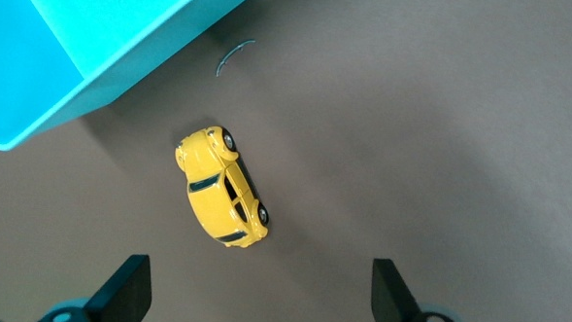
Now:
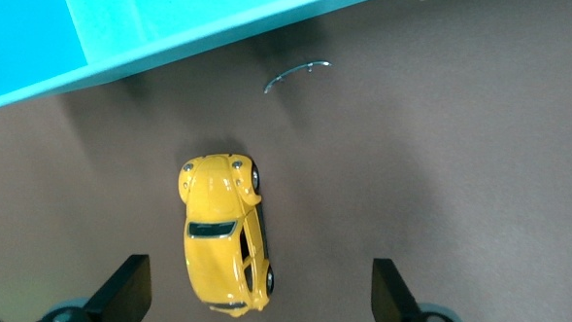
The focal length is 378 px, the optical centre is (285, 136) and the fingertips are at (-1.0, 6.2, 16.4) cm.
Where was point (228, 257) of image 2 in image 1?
[221, 200]
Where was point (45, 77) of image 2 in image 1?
[56, 100]
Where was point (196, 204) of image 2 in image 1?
[190, 169]
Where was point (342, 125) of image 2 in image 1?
[278, 82]
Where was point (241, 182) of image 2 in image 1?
[216, 144]
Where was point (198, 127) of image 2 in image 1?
[182, 116]
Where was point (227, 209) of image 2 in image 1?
[212, 166]
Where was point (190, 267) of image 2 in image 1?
[197, 213]
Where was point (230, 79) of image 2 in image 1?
[191, 73]
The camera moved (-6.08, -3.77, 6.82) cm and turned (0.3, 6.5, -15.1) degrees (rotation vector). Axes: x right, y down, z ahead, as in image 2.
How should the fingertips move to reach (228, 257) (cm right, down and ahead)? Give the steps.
Same point in image 1: (221, 200)
Lens distortion: small
Without the rotation = (221, 200) rotated by (-0.3, -6.5, 15.1) degrees = (161, 179)
Shift in y = 179 - 257 = -78 px
Pixels from centre = 179 - 136 = 43 px
Depth = (focal length * move down - pixels from centre * move ahead) / shift = (378 * (-3.77) - 43 * 6.82) / (-78) = (-1425.06 - 293.26) / (-78) = -1718.32 / (-78) = 22.0 cm
Right of the camera = (x - centre x) * depth / focal length = (228 - 285) * 22.0 / 378 = -3.3 cm
Down from the camera = (y - centre y) * depth / focal length = (257 - 136) * 22.0 / 378 = 7.0 cm
From the fingertips = (right, down, depth) - fingertips = (-3.3, 7.0, 22.0) - (-1.0, 6.2, 16.4) = (-2.3, 0.8, 5.6) cm
Would the fingertips close on that exact spot? no
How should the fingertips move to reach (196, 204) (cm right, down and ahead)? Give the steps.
Same point in image 1: (190, 169)
Lens distortion: small
Without the rotation = (190, 169) rotated by (-0.3, -6.5, 15.1) degrees = (137, 140)
Shift in y = 140 - 204 = -64 px
Pixels from centre = 140 - 136 = 4 px
Depth = (focal length * move down - pixels from centre * move ahead) / shift = (378 * (-3.77) - 4 * 6.82) / (-64) = (-1425.06 - 27.28) / (-64) = -1452.34 / (-64) = 22.7 cm
Right of the camera = (x - centre x) * depth / focal length = (196 - 285) * 22.7 / 378 = -5.3 cm
Down from the camera = (y - centre y) * depth / focal length = (204 - 136) * 22.7 / 378 = 4.1 cm
From the fingertips = (right, down, depth) - fingertips = (-5.3, 4.1, 22.7) - (-1.0, 6.2, 16.4) = (-4.3, -2.1, 6.3) cm
Would the fingertips close on that exact spot? no
